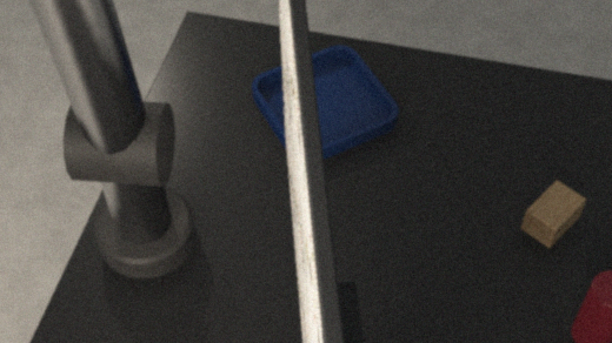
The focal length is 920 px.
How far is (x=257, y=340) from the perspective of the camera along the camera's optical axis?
88.8 centimetres

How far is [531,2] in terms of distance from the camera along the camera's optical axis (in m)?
2.438

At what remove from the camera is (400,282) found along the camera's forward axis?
0.926 metres

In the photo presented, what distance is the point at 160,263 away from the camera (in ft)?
2.998

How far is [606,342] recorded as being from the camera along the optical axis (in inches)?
33.90

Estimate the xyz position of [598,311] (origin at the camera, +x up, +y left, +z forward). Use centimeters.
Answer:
(-12.7, -26.3, 82.4)

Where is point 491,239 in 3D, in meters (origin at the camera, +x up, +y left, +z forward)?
(-0.071, -0.193, 0.957)

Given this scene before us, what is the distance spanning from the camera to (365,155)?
3.374 feet

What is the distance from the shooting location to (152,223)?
2.942ft

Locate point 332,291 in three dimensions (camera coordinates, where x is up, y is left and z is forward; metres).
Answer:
(-0.049, -0.011, 0.368)

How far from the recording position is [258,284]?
3.039 feet

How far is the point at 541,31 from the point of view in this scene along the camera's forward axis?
237.2 cm
